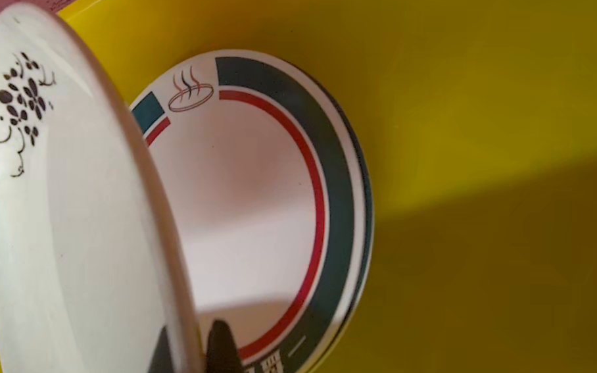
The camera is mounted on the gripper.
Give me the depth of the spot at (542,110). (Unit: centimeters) 24.3 cm.
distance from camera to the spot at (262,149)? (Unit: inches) 10.2 in.
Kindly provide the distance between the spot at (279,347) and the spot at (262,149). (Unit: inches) 3.7 in.
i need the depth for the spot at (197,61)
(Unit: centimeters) 26.9 cm.
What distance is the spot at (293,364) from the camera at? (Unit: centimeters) 21.7 cm.
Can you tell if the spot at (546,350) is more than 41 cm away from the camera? Nope.
